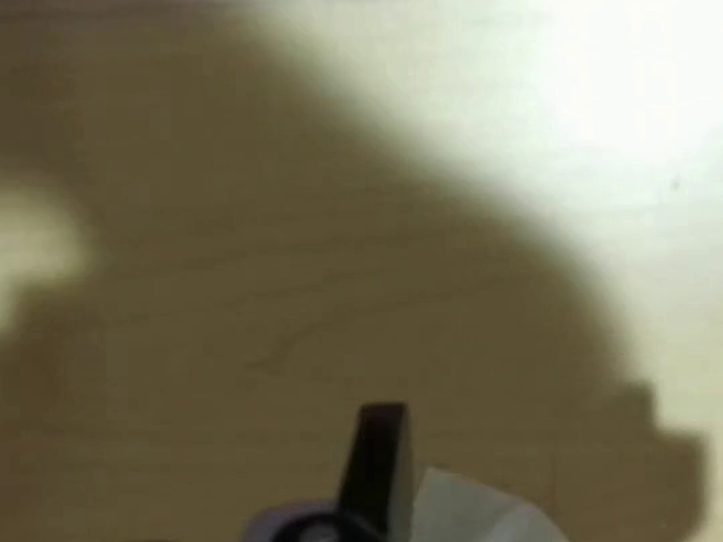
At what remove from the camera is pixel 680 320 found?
30.4 cm

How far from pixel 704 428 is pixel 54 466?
0.675 ft

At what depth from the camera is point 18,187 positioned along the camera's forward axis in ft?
1.04

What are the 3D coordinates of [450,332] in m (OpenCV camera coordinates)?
(0.028, 0.019, 0.307)

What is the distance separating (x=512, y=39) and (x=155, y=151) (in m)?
0.11

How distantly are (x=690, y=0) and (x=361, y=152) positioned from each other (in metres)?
0.11

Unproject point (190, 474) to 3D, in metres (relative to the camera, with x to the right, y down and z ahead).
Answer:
(-0.053, 0.064, 0.317)

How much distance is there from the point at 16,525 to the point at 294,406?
0.313ft

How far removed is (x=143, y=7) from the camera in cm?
31.2

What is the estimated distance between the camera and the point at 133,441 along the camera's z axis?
318 millimetres

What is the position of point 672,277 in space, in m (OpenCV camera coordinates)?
(0.098, 0.002, 0.304)

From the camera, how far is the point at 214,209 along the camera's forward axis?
0.31m

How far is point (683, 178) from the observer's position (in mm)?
302

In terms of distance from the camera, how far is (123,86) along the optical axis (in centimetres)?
31.2

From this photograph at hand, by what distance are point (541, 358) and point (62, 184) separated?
0.507 ft

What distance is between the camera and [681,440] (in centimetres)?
30.3

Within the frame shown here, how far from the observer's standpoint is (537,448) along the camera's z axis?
30.5 cm

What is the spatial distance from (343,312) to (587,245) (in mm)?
79
